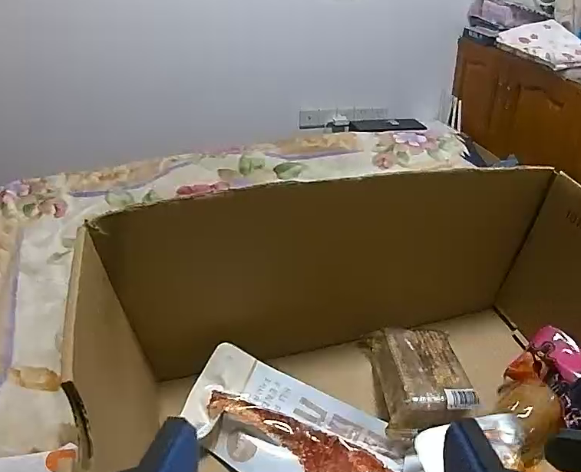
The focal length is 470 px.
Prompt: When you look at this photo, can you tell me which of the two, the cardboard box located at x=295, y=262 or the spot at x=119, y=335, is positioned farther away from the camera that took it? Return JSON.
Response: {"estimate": "cardboard box located at x=295, y=262"}

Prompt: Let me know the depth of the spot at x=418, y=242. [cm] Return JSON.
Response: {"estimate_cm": 29.1}

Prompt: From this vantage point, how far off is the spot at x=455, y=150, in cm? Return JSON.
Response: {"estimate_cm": 132.6}

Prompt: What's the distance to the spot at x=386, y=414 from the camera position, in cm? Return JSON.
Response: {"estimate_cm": 26.7}

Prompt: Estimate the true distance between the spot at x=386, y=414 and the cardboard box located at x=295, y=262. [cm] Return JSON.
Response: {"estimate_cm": 10.8}

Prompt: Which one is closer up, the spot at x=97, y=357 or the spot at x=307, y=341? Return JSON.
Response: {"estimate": "spot at x=97, y=357"}

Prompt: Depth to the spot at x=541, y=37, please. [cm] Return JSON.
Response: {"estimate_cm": 156.4}

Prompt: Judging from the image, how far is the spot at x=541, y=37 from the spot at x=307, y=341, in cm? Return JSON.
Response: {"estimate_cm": 181.3}

